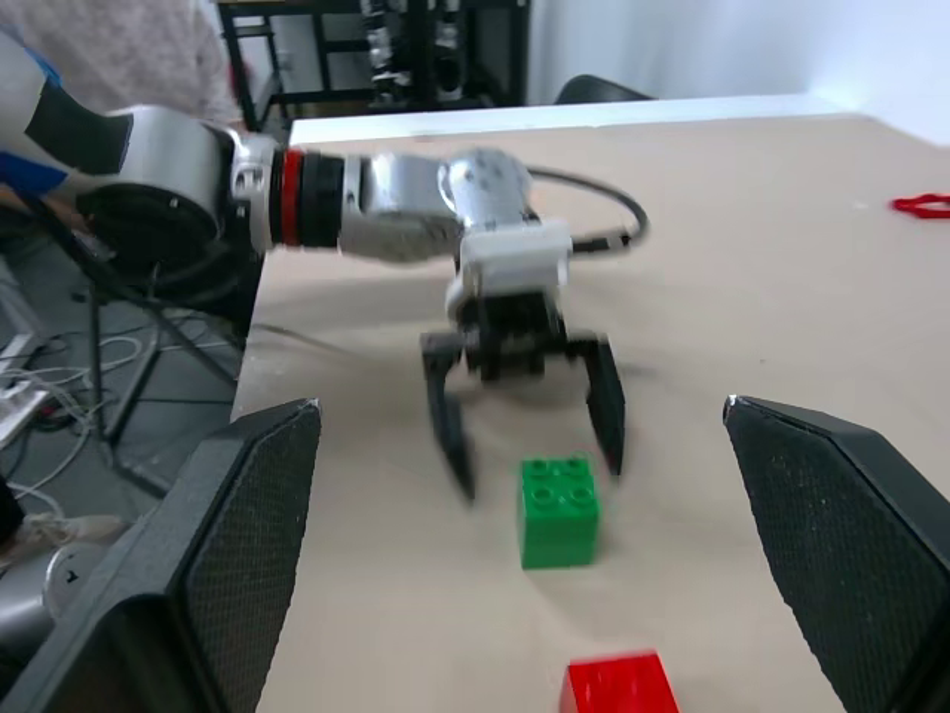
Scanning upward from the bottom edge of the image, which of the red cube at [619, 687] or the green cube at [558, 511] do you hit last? the green cube
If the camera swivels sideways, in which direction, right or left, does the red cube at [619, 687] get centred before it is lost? right
